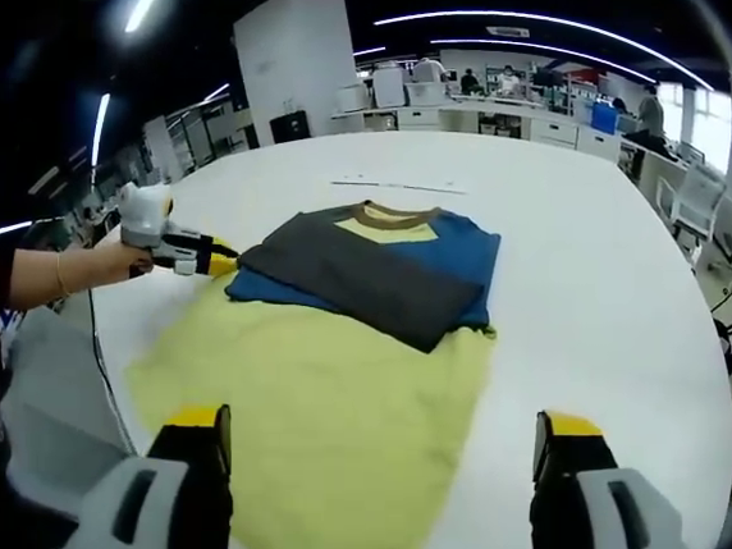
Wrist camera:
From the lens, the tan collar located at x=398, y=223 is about 37.3 centimeters away.
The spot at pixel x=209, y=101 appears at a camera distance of 429.1 centimeters.
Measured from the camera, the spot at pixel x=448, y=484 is 12.5 centimeters away.
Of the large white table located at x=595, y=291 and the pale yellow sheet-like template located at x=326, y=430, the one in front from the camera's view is the pale yellow sheet-like template.
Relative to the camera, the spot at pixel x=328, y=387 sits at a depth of 19.8 centimeters.
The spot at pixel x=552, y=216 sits 34.5 centimeters from the camera.
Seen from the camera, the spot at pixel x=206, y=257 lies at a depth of 32.5 centimeters.
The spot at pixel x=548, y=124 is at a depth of 151.4 centimeters.
